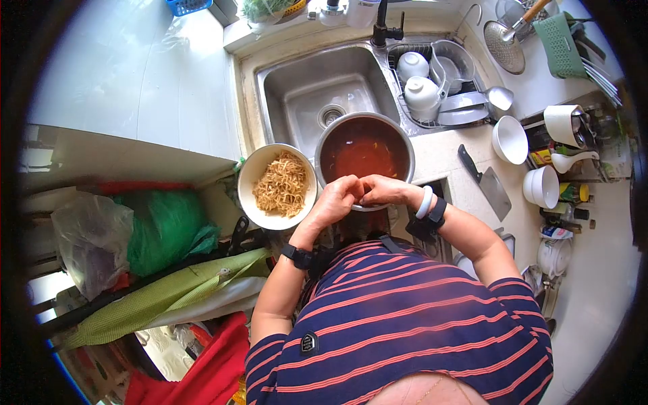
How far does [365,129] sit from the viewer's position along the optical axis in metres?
0.473

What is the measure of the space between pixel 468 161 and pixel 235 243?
73.2 cm

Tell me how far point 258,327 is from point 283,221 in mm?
272

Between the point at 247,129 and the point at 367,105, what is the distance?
0.451 metres

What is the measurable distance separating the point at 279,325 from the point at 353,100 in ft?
2.526

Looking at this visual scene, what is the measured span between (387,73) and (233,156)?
0.508m

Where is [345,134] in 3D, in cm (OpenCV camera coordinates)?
(3.2, -15.4, 47.7)

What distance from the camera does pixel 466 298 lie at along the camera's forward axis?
19.1cm

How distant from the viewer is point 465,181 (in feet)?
1.659

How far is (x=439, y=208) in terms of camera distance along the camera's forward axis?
355 millimetres

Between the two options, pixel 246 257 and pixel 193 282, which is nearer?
pixel 193 282

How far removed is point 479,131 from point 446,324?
1.880 ft

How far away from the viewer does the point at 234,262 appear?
0.477 m

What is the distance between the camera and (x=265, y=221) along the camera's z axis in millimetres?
495

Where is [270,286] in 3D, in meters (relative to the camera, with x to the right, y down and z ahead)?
(-0.111, 0.158, 0.338)

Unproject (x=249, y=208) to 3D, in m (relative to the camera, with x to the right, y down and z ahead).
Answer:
(-0.208, 0.024, 0.494)

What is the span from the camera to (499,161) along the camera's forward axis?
1.556 ft

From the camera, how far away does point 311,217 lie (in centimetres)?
37.7

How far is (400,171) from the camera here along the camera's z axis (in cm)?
47.9
